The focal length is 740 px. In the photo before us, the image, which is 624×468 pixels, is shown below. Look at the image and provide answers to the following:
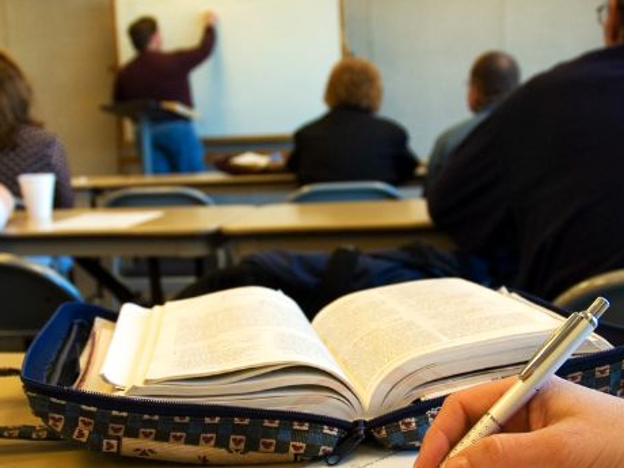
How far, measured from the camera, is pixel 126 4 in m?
6.73

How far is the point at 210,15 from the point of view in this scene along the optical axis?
259 inches

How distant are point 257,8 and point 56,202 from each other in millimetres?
4243

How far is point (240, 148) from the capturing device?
22.4 feet

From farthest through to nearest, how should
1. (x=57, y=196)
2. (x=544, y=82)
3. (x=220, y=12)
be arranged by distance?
(x=220, y=12), (x=57, y=196), (x=544, y=82)

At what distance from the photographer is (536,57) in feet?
21.8

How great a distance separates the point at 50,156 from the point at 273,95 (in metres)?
4.10

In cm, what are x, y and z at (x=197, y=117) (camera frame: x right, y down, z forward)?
(-105, -107, 672)

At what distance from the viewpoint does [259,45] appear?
6.65 meters

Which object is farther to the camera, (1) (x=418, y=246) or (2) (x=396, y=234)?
(2) (x=396, y=234)

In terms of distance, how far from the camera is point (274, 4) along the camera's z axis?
6.59m

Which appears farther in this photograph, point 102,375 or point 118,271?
point 118,271

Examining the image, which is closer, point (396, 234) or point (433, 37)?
point (396, 234)

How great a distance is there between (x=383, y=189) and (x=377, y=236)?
1088 mm

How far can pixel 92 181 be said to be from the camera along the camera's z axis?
13.0 feet

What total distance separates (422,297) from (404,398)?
6.9 inches

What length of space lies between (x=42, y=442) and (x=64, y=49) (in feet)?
23.0

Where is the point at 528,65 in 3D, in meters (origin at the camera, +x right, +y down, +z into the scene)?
(1.87, -1.46, 6.66)

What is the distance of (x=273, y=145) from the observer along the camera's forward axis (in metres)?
6.76

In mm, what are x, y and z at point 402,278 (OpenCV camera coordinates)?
(175, 88, 1462)

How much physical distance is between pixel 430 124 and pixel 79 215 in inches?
190

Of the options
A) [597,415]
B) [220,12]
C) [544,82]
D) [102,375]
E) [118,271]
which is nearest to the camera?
[597,415]

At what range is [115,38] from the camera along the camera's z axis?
677 cm
